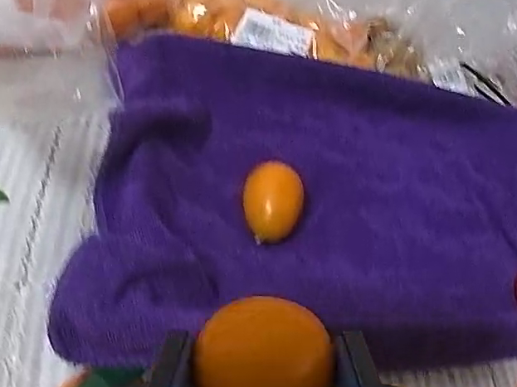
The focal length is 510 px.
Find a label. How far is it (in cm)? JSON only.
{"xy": [264, 31], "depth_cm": 37.7}
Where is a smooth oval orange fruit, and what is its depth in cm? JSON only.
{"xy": [264, 372], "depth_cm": 10.4}
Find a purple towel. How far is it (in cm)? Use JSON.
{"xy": [435, 192], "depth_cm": 33.8}
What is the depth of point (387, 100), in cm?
37.2
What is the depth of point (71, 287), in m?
0.183
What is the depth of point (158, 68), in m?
0.294
